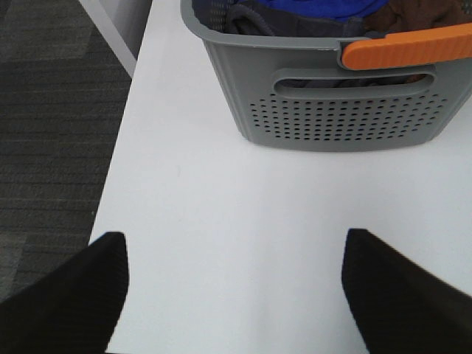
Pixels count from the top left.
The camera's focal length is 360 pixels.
1. Sighting down the gripper, is the grey perforated plastic basket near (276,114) within 1 in of that line?
Nope.
2. Am I, at my fingertips, closer than 30 in to the brown cloth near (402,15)?
Yep.
3. Going 20 in along the direction the fingers point: short of the grey perforated plastic basket still?
Nope.
